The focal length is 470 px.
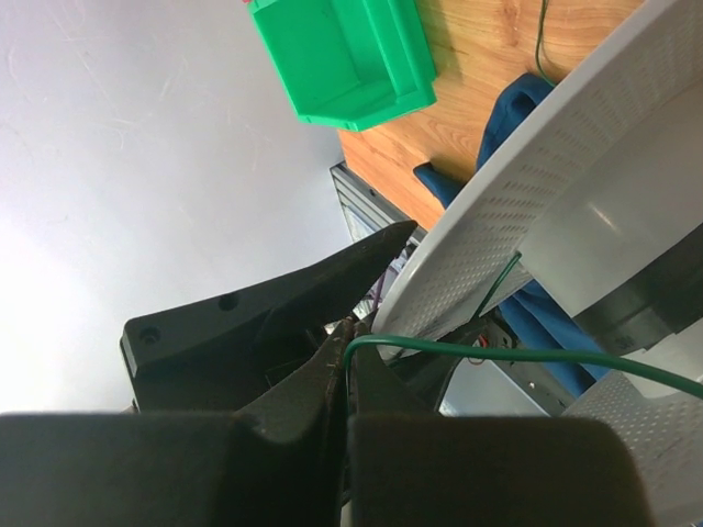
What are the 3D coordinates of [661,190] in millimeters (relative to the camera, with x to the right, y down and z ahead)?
(81, -19, 119)

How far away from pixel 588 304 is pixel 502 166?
73 mm

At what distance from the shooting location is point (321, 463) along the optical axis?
69 mm

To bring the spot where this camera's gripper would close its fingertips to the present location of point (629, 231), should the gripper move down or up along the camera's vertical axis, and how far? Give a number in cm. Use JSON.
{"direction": "up", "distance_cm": 2.7}

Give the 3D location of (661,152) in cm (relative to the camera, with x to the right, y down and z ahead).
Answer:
(8.1, -2.9, 11.9)

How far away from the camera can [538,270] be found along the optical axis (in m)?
0.150

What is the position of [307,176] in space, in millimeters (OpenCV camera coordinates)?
(-70, -139, 758)

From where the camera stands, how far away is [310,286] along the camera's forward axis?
190 millimetres

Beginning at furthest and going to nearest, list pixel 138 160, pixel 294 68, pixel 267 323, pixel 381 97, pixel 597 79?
pixel 138 160
pixel 294 68
pixel 381 97
pixel 267 323
pixel 597 79

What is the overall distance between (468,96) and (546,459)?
0.370 metres

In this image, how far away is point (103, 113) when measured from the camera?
0.553 meters

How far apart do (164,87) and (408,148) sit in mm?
306

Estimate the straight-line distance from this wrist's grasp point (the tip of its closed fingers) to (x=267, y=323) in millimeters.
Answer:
57

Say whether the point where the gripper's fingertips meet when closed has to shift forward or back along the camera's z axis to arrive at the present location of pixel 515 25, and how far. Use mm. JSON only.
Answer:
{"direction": "forward", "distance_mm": 135}

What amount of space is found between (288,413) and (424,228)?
0.525 metres

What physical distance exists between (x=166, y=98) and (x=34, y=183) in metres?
0.180

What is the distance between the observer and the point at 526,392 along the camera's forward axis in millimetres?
562

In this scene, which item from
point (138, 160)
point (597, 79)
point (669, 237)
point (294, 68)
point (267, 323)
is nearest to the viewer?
point (597, 79)

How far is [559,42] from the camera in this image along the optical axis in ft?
0.864

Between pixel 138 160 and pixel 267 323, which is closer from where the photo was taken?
pixel 267 323

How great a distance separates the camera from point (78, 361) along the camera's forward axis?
72.1 centimetres

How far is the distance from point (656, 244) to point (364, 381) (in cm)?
8.8

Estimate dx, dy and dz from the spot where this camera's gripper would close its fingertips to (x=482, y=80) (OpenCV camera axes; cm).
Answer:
(9.5, -15.2, 19.0)

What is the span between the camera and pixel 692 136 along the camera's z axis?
0.118m

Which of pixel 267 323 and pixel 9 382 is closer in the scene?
pixel 267 323

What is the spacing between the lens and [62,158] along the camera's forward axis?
0.557 meters

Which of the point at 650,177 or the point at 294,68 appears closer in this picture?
the point at 650,177
